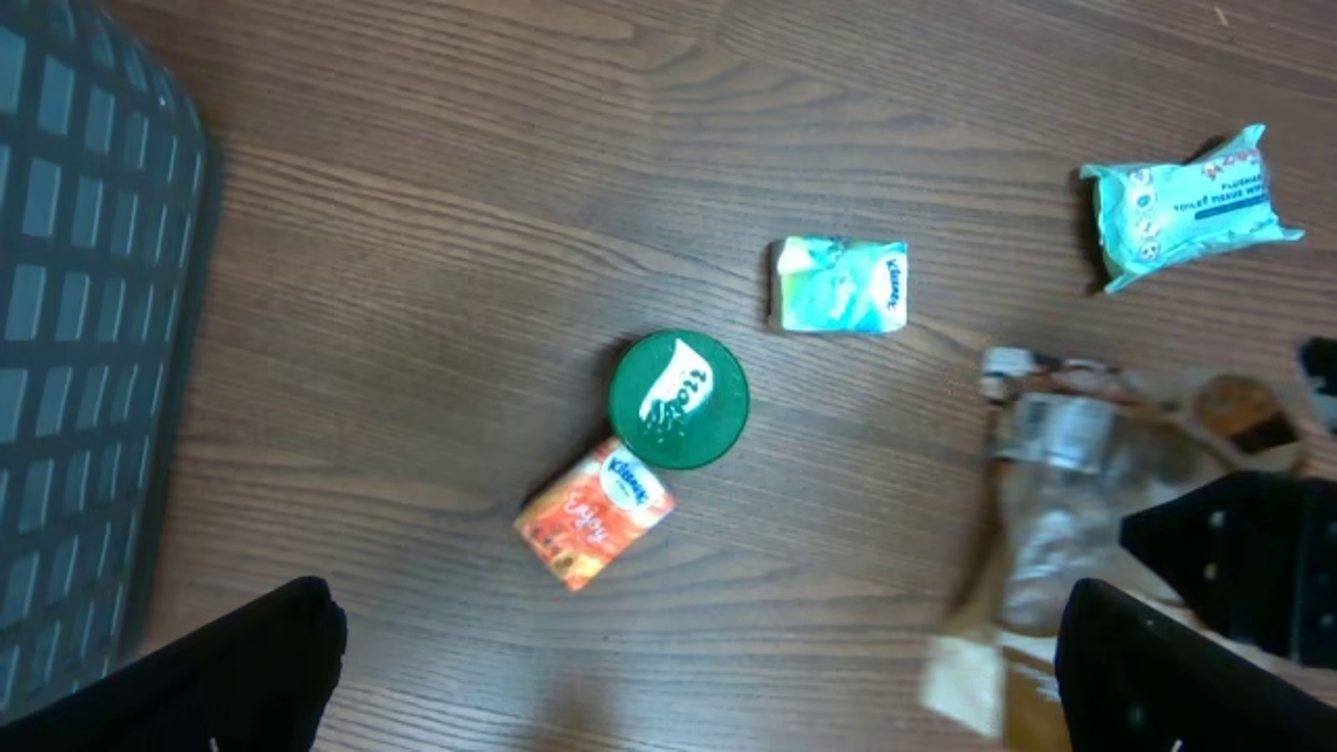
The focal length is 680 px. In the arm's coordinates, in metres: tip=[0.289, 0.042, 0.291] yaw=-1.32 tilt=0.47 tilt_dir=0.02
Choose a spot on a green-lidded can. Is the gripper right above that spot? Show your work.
Green-lidded can: at (679, 400)
Where the gripper would land: (609, 437)
Offset right in the picture ≈ 0.029 m
Offset up in the picture ≈ 0.022 m
Picture right, in the arm's axes = (cos(yaw), sin(yaw)) = (cos(-1.32), sin(-1.32)) = (0.248, -0.969)
Picture up, in the arm's axes = (-sin(yaw), cos(yaw)) = (0.969, 0.248)
Move = offset right × picture right + offset up × picture up = 0.029 × (0.248, -0.969) + 0.022 × (0.969, 0.248) = (0.029, -0.023) m
Goal = tip + move = (0.289, 0.042) + (0.029, -0.023) = (0.318, 0.019) m
Distance to move = √(0.029² + (-0.023)²) = 0.037 m
Lined up (within 0.02 m)? 0.037 ≥ 0.02, so no
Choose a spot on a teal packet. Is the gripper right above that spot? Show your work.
Teal packet: at (1181, 212)
Where the gripper would land: (609, 437)
Offset right in the picture ≈ 0.328 m
Offset up in the picture ≈ 0.133 m
Picture right, in the arm's axes = (cos(yaw), sin(yaw)) = (cos(-1.32), sin(-1.32)) = (0.248, -0.969)
Picture up, in the arm's axes = (-sin(yaw), cos(yaw)) = (0.969, 0.248)
Move = offset right × picture right + offset up × picture up = 0.328 × (0.248, -0.969) + 0.133 × (0.969, 0.248) = (0.210, -0.285) m
Goal = tip + move = (0.289, 0.042) + (0.210, -0.285) = (0.499, -0.243) m
Distance to move = √(0.210² + (-0.285)²) = 0.354 m
Lined up (within 0.02 m)? 0.354 ≥ 0.02, so no
